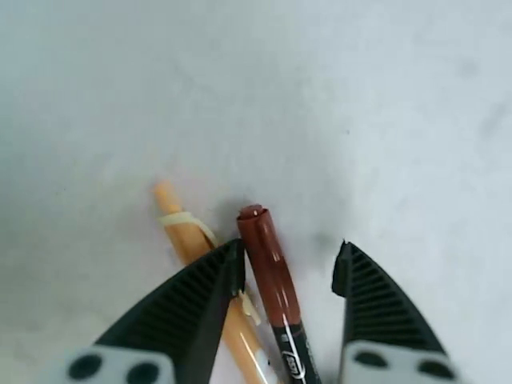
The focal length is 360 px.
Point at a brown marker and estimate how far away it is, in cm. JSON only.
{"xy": [268, 264], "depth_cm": 13.0}
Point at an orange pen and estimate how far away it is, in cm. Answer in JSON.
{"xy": [180, 224], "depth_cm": 13.5}
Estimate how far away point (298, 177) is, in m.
0.141
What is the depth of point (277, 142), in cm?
13.8
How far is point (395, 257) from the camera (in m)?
0.151
